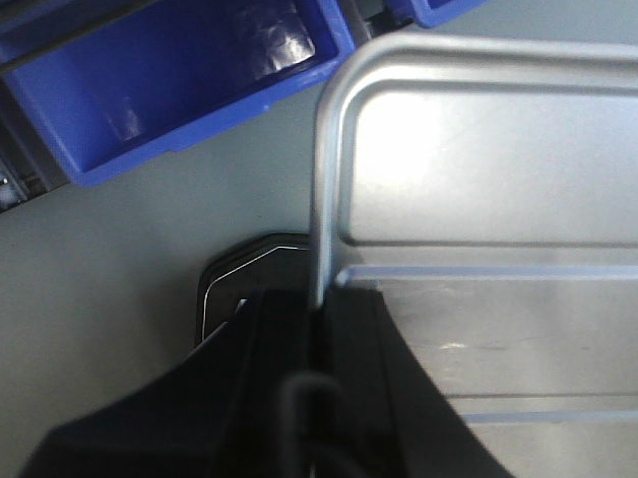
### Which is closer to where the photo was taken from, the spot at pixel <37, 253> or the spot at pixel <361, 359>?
spot at pixel <361, 359>

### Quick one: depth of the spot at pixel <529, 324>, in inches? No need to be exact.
5

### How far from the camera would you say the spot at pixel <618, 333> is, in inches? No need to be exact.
6

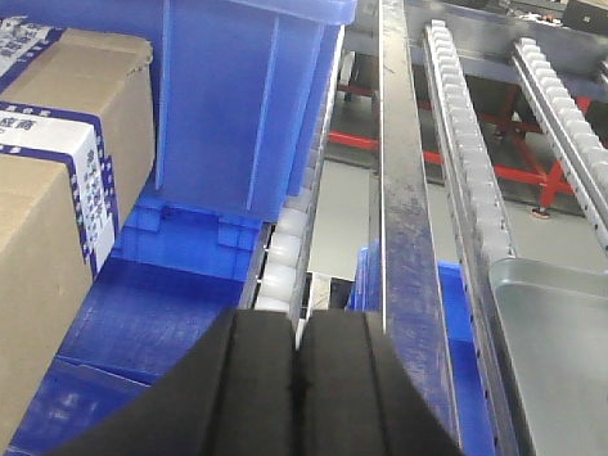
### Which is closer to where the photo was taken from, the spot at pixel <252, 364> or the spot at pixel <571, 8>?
spot at pixel <252, 364>

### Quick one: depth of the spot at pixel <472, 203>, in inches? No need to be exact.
22

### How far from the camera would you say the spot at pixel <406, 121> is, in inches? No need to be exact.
25

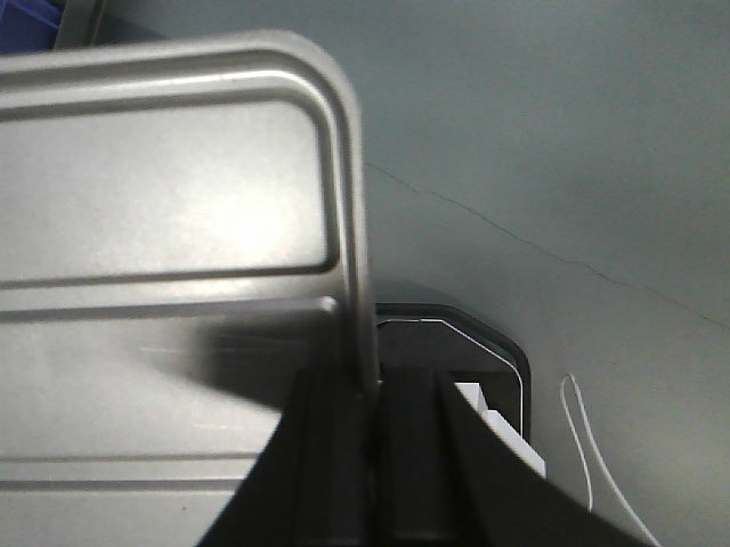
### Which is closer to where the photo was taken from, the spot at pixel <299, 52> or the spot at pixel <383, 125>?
spot at pixel <299, 52>

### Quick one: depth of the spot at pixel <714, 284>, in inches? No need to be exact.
38

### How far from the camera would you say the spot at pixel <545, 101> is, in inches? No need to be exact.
39

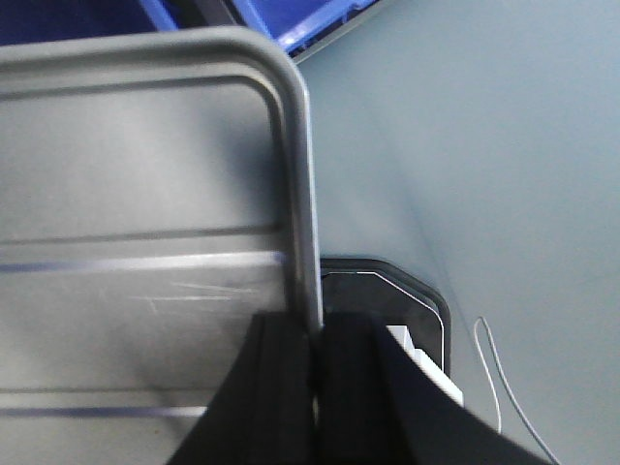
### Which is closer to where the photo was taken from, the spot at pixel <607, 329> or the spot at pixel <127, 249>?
spot at pixel <127, 249>

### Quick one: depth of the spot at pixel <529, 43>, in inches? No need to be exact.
37

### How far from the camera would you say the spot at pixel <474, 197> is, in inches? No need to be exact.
35

